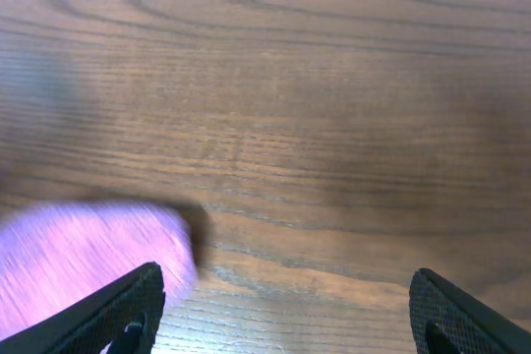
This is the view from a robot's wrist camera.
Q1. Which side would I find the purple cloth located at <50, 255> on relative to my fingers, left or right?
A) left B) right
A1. A

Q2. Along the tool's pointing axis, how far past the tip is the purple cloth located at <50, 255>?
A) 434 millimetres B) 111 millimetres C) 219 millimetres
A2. B

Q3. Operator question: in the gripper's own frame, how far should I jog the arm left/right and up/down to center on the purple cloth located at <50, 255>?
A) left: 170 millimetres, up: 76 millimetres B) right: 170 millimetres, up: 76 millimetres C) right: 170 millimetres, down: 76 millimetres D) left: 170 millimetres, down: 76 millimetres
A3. D

